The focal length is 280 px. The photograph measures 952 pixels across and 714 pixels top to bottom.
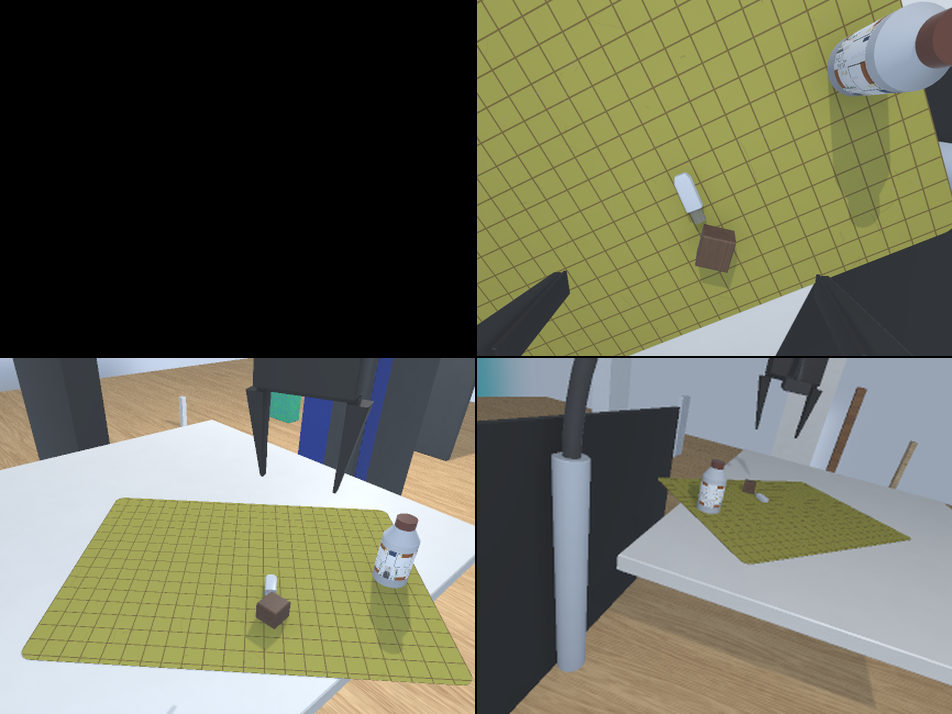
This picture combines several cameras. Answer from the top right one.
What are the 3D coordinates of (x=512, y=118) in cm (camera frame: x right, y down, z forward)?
(-19.4, -5.7, 26.4)

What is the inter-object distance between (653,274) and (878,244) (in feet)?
0.810

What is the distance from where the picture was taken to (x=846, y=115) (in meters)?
0.263

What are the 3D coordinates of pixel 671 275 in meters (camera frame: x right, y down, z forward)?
(-0.048, 0.109, 0.307)

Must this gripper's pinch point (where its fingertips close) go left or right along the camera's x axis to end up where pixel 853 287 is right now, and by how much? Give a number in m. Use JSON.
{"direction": "right", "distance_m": 0.386}

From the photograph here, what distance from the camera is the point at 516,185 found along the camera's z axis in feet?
0.921

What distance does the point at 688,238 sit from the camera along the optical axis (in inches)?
11.63

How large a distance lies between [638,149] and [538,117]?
98mm

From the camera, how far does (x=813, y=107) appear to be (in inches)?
10.29

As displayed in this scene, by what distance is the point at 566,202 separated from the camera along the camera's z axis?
285mm

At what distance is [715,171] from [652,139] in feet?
0.227

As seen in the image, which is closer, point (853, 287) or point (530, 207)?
point (530, 207)

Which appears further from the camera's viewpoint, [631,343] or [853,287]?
[853,287]

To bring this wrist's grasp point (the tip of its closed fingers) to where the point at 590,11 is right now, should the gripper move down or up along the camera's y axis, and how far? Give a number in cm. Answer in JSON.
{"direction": "up", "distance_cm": 18.8}

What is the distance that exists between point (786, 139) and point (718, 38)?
11.3cm

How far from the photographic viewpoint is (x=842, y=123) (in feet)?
0.871

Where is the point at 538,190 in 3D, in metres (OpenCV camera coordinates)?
(-0.181, 0.013, 0.282)

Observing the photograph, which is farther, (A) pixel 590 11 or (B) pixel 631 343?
(B) pixel 631 343

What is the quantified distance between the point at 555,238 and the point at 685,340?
191 millimetres

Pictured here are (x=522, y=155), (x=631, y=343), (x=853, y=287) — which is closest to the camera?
(x=522, y=155)

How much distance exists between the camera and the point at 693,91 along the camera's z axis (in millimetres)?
258

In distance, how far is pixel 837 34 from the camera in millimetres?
246

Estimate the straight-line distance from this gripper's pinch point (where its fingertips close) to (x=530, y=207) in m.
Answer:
0.257

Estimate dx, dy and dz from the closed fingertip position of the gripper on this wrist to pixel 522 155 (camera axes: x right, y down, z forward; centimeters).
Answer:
(-18.1, -6.3, 16.6)

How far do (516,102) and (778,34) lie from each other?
25.2cm

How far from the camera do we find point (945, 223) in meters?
0.291

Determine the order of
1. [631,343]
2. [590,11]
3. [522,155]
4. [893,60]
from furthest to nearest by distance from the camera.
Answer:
[631,343], [522,155], [590,11], [893,60]
